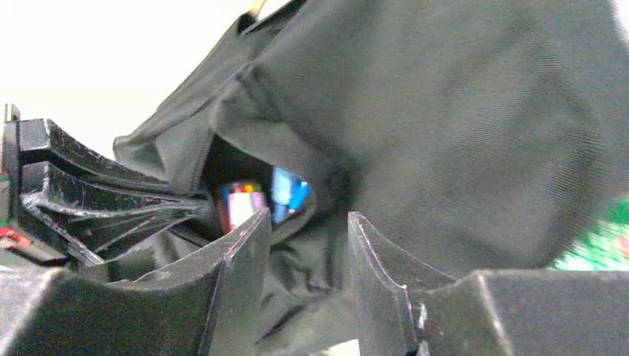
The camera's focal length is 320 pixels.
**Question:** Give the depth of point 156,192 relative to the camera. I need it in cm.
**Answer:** 22.5 centimetres

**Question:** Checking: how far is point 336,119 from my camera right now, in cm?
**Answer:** 26.2 centimetres

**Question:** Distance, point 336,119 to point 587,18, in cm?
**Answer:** 16.2 centimetres

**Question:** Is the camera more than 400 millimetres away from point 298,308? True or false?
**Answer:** false

